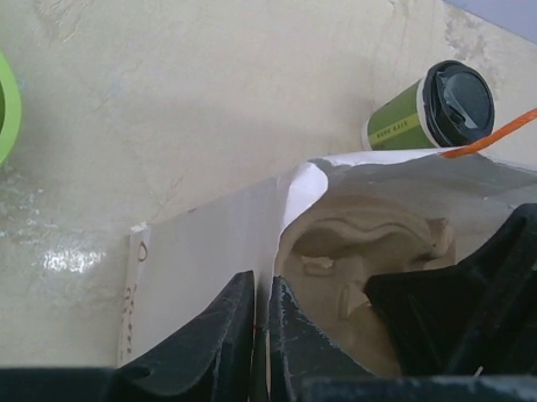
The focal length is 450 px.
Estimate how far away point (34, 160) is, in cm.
34.1
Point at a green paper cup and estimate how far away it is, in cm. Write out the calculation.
Position in the image: (445, 110)
Edge pixels: (381, 107), (491, 101)
Size in the image = √((491 - 381)² + (107 - 101)²) = 110 px
Real size ≈ 10.7 cm
Distance from the camera = focal length · real size / size in the image = 450 · 10.7 / 110 = 43.8 cm
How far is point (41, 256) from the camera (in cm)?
33.3
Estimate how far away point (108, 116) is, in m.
0.374
